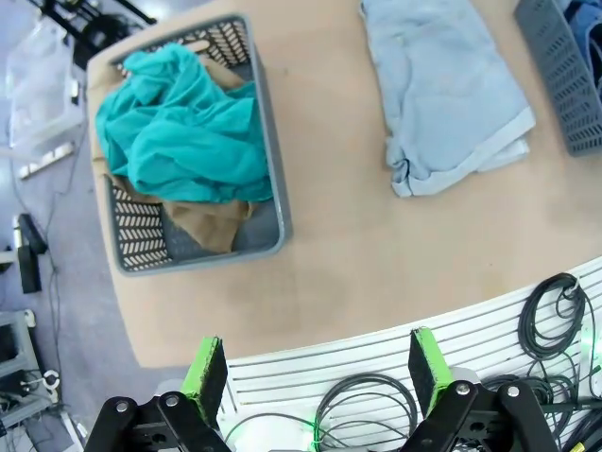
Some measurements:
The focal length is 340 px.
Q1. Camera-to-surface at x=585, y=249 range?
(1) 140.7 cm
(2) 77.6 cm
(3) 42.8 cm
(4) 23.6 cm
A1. 3

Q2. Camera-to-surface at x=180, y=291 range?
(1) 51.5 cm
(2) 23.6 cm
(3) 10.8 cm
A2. 1

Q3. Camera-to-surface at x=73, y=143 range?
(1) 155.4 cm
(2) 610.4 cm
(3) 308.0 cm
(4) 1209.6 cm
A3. 1

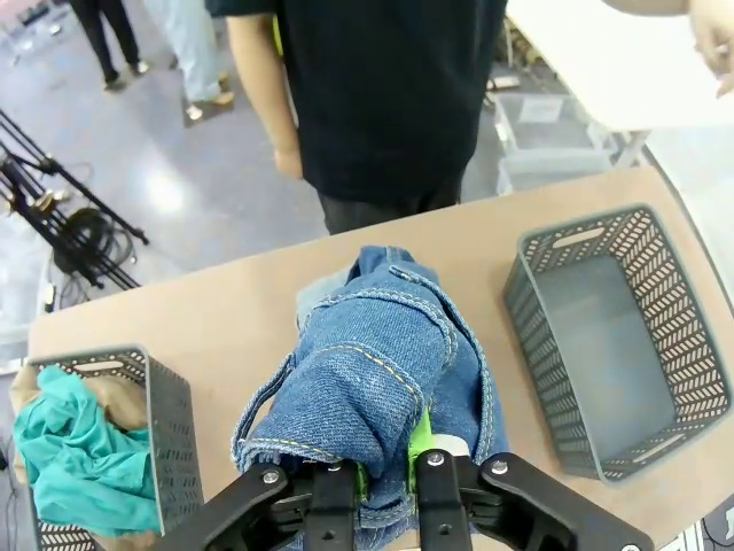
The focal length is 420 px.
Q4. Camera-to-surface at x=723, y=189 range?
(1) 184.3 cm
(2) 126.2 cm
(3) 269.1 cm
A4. 2

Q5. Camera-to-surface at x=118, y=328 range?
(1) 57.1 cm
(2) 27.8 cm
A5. 1

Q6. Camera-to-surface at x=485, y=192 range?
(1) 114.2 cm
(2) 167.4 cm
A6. 2

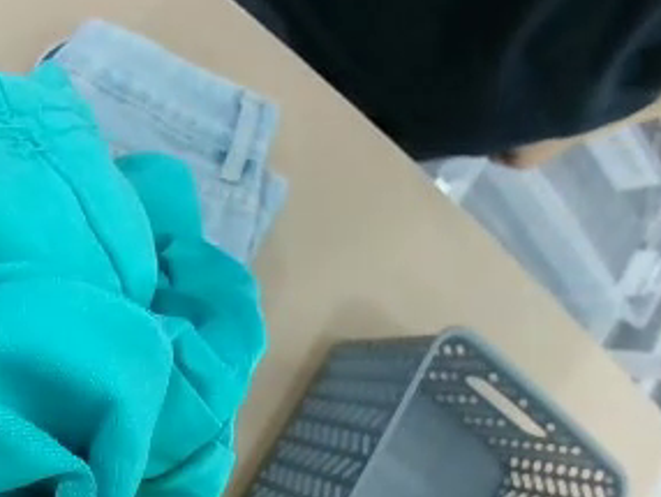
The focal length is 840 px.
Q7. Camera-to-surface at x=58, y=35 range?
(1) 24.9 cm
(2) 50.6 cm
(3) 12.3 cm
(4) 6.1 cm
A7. 2

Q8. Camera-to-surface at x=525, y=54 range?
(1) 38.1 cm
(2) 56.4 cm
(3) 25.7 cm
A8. 2

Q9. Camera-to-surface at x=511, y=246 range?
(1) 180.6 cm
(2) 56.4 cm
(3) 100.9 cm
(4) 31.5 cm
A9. 1

